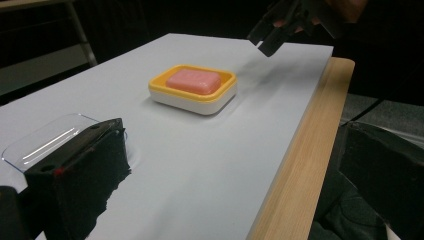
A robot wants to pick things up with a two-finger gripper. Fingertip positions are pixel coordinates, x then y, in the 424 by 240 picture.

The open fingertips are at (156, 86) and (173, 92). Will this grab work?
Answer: Yes

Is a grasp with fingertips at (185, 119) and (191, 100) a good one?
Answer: Yes

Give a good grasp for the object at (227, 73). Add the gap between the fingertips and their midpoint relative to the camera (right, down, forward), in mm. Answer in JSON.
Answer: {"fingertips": [[193, 87], [205, 76]], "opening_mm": 49, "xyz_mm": [-22, -70, 398]}

